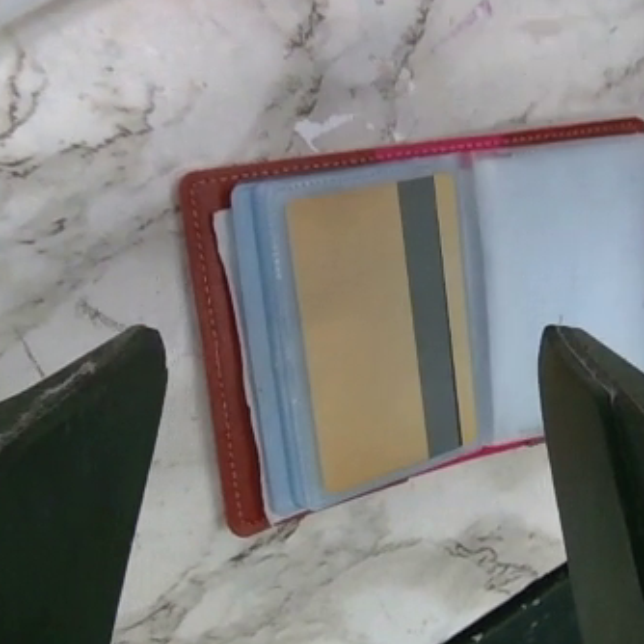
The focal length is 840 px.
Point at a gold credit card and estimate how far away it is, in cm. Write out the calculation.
Location: (373, 234)
Edges: (369, 187), (404, 466)
Size in the image = √((404 − 369)² + (466 − 187)²) = 281 px
True size ≈ 8.4 cm
Distance = focal length × true size / size in the image = 840 × 8.4 / 281 = 25.1 cm
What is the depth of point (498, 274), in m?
0.262
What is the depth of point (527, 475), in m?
0.289
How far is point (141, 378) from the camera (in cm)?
13.3
